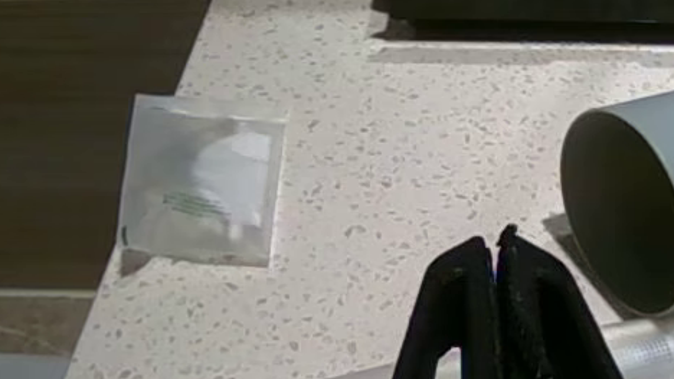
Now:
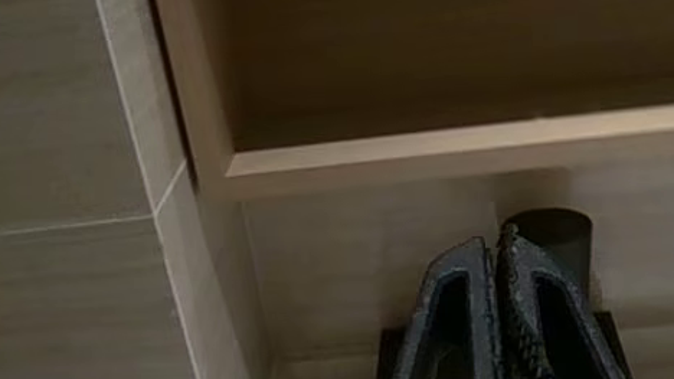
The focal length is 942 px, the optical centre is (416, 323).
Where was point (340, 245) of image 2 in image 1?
out of view
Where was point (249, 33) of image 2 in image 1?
out of view
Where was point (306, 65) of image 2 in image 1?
out of view
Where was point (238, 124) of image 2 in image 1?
out of view
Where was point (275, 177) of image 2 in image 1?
out of view
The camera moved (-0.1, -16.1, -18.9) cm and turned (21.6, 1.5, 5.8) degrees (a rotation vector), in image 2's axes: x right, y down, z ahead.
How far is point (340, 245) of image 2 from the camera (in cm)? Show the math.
Same point in image 1: out of view, so can't triangulate
Depth ≈ 85.5 cm
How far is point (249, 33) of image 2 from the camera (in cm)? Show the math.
Same point in image 1: out of view, so can't triangulate
Depth ≈ 74.9 cm
